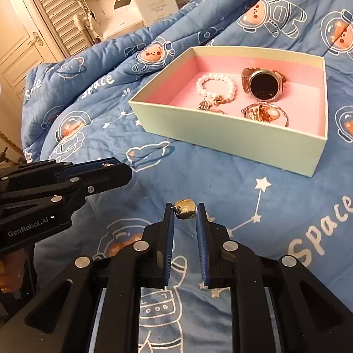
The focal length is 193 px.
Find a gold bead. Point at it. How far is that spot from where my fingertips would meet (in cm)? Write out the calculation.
Where the fingertips would meet: at (185, 212), depth ≈ 12.9 cm
Gold bead: at (186, 208), depth ≈ 12.2 cm
Forward = object depth − fingertip depth = 12.2 − 12.9 = -0.7 cm
Right of the fingertips ≈ 0.1 cm
Down from the fingertips ≈ -0.4 cm
Total distance = √(forward² + right² + down²) = √((-0.7)² + 0.1² + (-0.4)²) = 0.8 cm
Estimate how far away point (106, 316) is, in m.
0.041
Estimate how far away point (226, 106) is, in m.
0.226
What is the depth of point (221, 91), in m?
0.247
